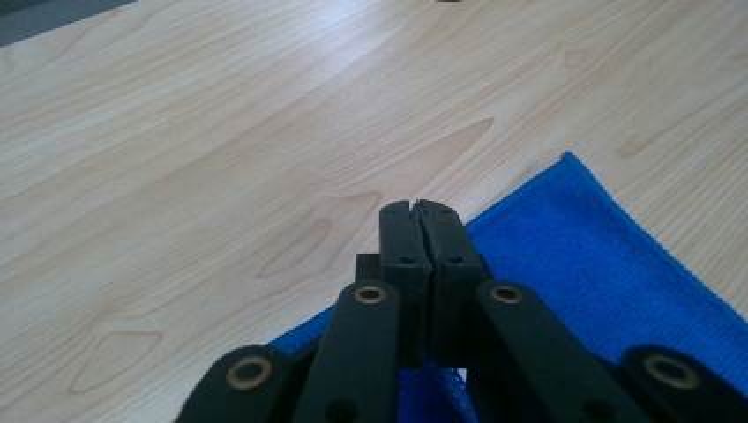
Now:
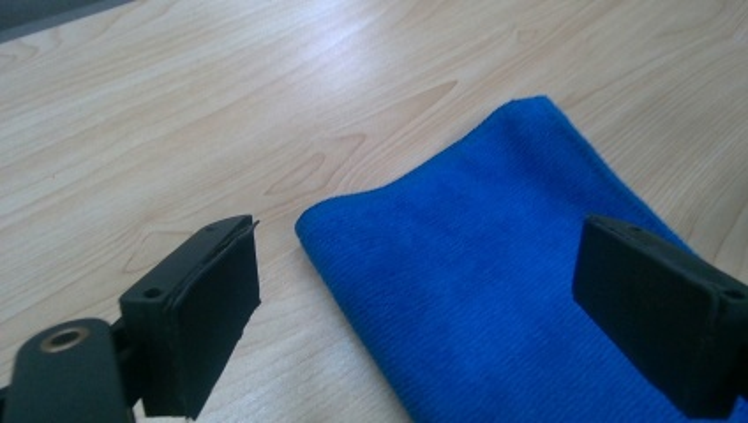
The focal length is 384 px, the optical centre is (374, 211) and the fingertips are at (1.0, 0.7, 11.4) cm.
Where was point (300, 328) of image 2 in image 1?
out of view
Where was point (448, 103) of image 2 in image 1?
[483, 148]
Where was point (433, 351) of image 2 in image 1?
out of view
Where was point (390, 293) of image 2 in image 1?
out of view
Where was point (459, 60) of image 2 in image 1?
[495, 91]
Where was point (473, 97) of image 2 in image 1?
[514, 141]
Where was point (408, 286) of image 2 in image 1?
out of view
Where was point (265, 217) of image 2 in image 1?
[255, 312]
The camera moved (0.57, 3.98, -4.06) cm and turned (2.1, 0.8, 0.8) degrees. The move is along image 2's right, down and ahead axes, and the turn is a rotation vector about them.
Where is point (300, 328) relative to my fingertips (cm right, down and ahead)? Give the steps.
In image 1: out of view, so can't triangulate
Depth ~ 15.5 cm
Right of the camera = (x - centre x) * depth / focal length = (300 - 374) * 15.5 / 384 = -3.0 cm
Down from the camera = (y - centre y) * depth / focal length = (328 - 211) * 15.5 / 384 = 4.7 cm
Offset = (right, down, depth) - fingertips = (-3.0, 4.7, 15.5) - (1.0, 0.7, 11.4) = (-4.0, 4.0, 4.1) cm
Is that point where the fingertips would close? no
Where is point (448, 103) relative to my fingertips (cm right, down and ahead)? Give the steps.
In image 1: (483, 148)
Lens distortion: small
Without the rotation = (483, 148) rotated by (-2.1, -0.8, -0.8) degrees = (476, 161)
Shift in y = 161 - 103 = 58 px
Pixels from centre = 161 - 211 = -50 px
Depth = (focal length * move down - pixels from centre * move ahead) / shift = (384 * 3.98 - (-50) * (-4.06)) / 58 = (1528.32 - 203) / 58 = 1325.32 / 58 = 22.9 cm
Right of the camera = (x - centre x) * depth / focal length = (448 - 374) * 22.9 / 384 = 4.4 cm
Down from the camera = (y - centre y) * depth / focal length = (103 - 211) * 22.9 / 384 = -6.4 cm
Offset = (right, down, depth) - fingertips = (4.4, -6.4, 22.9) - (1.0, 0.7, 11.4) = (3.4, -7.1, 11.5) cm
Is that point where the fingertips would close? no
